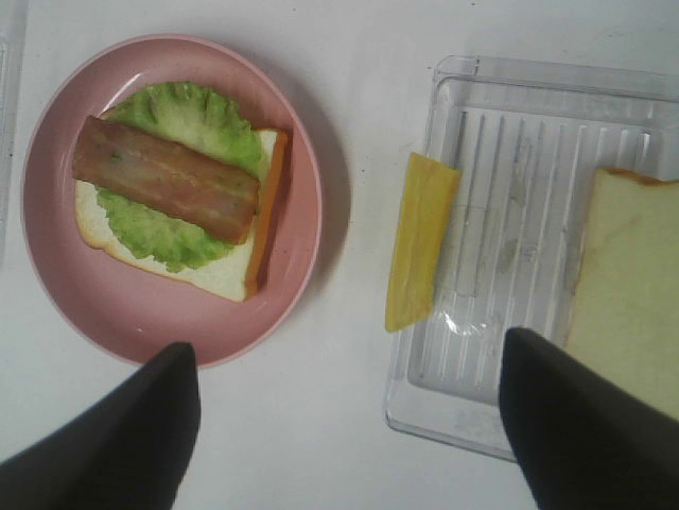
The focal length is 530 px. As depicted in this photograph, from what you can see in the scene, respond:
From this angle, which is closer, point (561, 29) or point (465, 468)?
point (561, 29)

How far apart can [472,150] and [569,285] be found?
97 mm

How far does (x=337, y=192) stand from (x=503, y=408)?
236 millimetres

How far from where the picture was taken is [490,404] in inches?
12.85

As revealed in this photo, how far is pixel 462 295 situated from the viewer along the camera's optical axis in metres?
0.328

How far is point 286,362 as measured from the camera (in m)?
0.357

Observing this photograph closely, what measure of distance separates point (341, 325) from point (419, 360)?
55 millimetres

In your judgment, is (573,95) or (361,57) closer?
(573,95)

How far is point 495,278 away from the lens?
323 mm

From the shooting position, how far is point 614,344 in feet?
0.873

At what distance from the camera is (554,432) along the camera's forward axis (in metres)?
0.095

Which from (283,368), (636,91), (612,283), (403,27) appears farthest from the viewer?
(283,368)

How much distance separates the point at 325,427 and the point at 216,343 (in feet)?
0.298

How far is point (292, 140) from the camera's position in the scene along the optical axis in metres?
0.334

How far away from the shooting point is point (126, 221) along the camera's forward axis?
1.124 feet

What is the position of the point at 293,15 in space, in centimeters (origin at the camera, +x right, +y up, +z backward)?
(-3.0, 14.2, -34.5)

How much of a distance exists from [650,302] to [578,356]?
0.056 metres

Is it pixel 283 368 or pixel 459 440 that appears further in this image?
pixel 283 368

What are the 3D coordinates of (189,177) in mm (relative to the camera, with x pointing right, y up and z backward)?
(-93, 36, -331)

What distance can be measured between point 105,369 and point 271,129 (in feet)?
0.712

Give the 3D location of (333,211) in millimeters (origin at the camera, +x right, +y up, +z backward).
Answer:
(-4, 15, -345)

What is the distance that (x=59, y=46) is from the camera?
1.260 feet

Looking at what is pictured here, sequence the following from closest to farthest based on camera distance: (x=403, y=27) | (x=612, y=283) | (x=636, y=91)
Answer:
(x=612, y=283) < (x=636, y=91) < (x=403, y=27)
